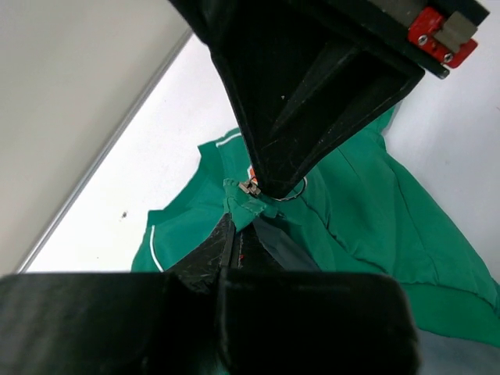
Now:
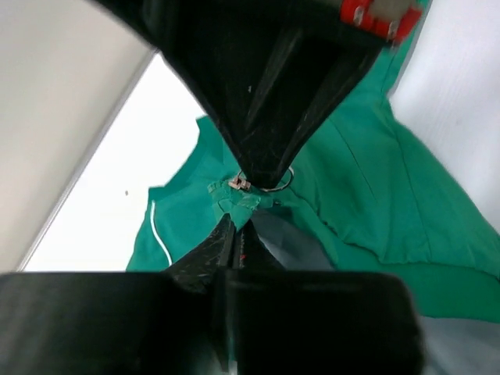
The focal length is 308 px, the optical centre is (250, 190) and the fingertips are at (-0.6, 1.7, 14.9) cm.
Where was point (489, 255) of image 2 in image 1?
[488, 283]
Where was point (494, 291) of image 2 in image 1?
[495, 319]
